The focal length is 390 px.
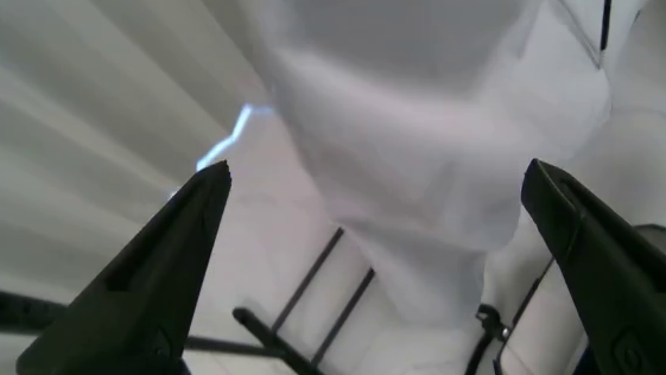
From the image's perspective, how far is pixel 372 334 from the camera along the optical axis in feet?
3.096

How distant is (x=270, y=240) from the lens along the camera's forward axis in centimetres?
116.1

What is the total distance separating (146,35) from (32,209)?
54.0cm

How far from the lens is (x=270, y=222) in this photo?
1191mm

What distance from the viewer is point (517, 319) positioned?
654 millimetres

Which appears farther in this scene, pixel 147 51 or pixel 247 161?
pixel 247 161

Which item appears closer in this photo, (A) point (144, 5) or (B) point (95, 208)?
(A) point (144, 5)

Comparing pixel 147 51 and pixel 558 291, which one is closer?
pixel 558 291

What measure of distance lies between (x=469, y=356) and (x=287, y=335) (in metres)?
0.451

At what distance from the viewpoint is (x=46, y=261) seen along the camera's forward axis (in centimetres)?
107.1

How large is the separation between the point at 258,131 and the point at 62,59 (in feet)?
2.004

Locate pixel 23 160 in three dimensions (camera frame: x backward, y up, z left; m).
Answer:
(-0.947, 0.065, 0.748)

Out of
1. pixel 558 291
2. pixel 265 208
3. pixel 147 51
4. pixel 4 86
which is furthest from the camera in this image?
pixel 265 208

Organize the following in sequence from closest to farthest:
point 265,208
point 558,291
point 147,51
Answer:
1. point 558,291
2. point 147,51
3. point 265,208

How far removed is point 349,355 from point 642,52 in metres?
1.137

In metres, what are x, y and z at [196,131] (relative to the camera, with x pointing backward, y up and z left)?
(-1.287, 0.186, 0.449)

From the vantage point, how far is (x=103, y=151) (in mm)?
1081

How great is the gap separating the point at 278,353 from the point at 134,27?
885 mm

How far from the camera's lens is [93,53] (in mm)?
956

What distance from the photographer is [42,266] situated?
1.062m

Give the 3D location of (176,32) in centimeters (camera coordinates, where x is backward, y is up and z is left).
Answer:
(-107.4, 43.0, 43.3)

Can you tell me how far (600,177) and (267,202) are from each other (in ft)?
3.014

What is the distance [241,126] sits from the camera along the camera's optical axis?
1416 mm
